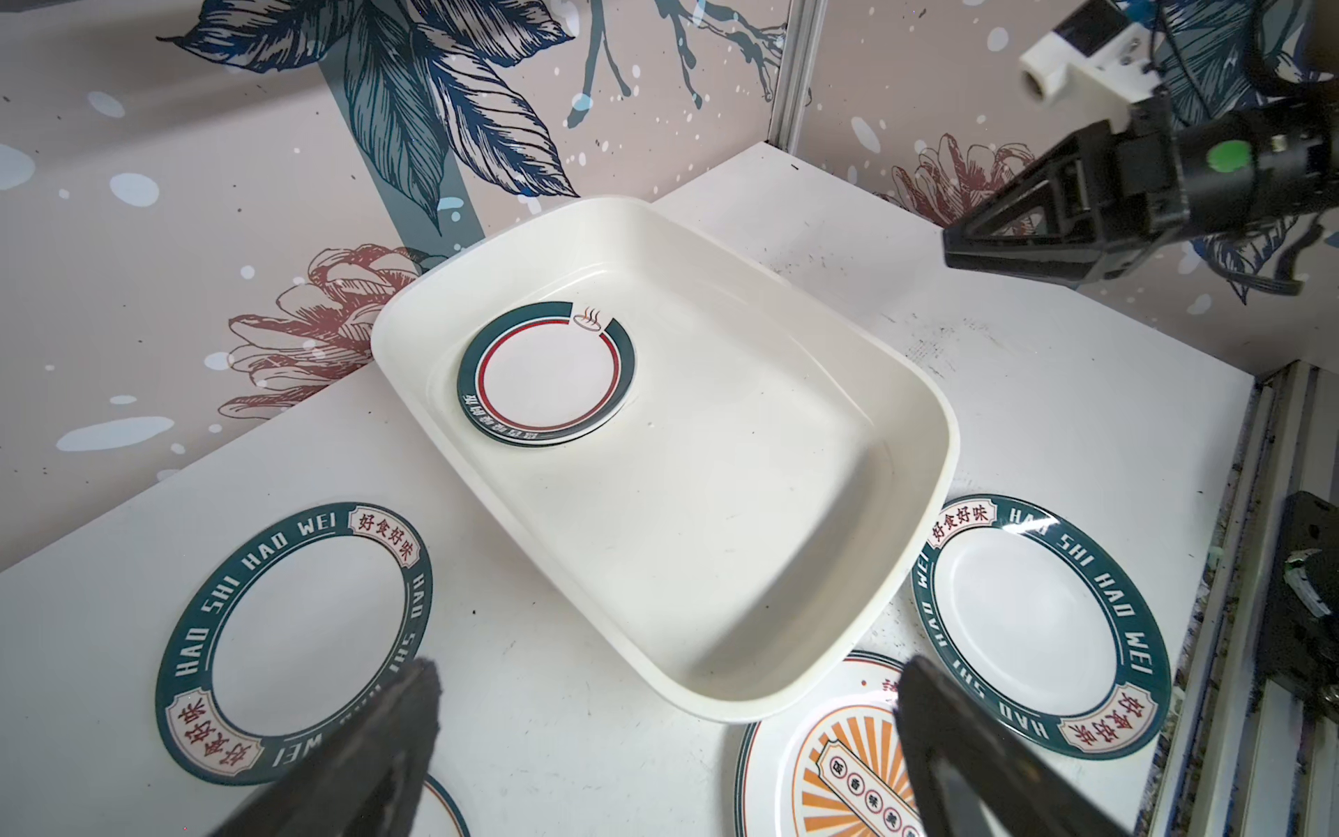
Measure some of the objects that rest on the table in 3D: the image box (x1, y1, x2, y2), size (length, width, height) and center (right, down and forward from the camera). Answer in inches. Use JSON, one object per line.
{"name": "white plastic bin", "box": [372, 197, 958, 723], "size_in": [18.4, 12.7, 3.3], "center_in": [-0.6, -0.8, 17.3]}

